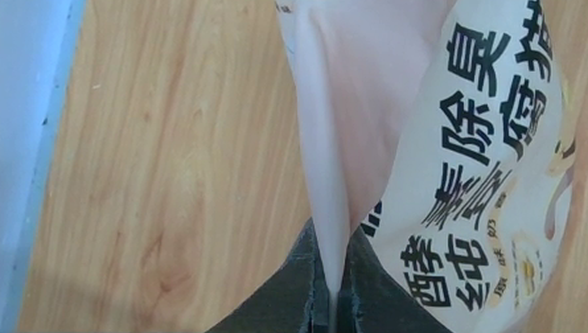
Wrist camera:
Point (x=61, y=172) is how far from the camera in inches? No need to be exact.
21

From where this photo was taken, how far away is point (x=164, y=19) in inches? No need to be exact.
19

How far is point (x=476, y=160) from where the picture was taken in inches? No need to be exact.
8

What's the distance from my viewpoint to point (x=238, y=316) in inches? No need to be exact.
3

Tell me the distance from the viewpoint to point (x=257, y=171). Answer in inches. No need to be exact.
18

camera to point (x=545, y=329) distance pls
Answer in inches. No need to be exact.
14

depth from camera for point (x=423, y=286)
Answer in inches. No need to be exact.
7

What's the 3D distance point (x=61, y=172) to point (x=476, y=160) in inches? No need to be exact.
17

